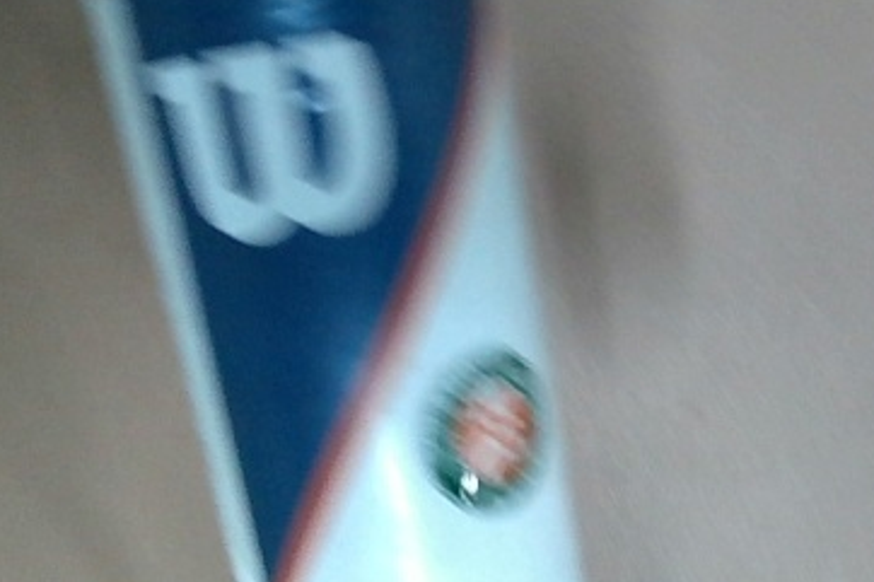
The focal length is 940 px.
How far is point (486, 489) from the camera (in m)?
0.160
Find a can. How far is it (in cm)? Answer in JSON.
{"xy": [307, 71], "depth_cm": 13.9}
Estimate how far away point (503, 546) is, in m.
0.164
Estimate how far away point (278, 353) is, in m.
0.149
